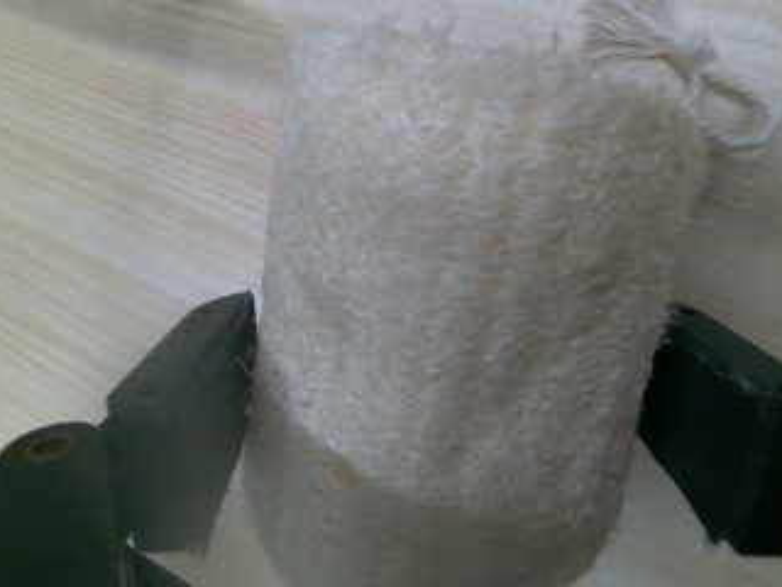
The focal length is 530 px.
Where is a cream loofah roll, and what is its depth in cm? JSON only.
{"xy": [489, 174], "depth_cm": 5.7}
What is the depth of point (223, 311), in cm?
8.8
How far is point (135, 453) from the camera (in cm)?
6.7
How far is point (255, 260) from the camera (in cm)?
14.1
